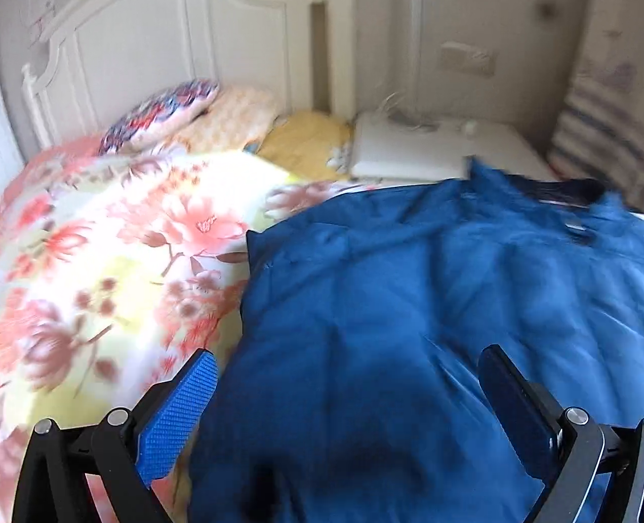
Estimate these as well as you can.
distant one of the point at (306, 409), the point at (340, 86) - The point at (340, 86)
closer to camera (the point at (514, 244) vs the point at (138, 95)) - The point at (514, 244)
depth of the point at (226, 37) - 74 cm
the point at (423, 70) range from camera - 78 cm
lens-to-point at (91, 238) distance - 22 cm
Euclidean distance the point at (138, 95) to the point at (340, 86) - 74 cm
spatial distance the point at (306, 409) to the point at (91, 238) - 23 cm
